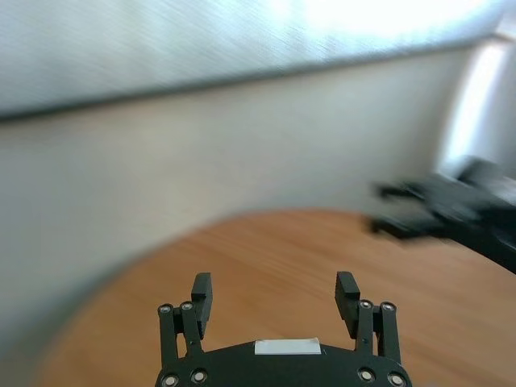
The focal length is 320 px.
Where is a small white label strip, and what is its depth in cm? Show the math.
Location: (307, 346)
Edge pixels: (255, 346), (319, 346)
Apparent size = 319 - 255 = 64 px
True size ≈ 2.3 cm
Depth = focal length × true size / apparent size = 320 × 2.3 / 64 = 11.5 cm
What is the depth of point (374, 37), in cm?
67.0
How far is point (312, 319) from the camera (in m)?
0.372
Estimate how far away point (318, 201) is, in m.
0.799
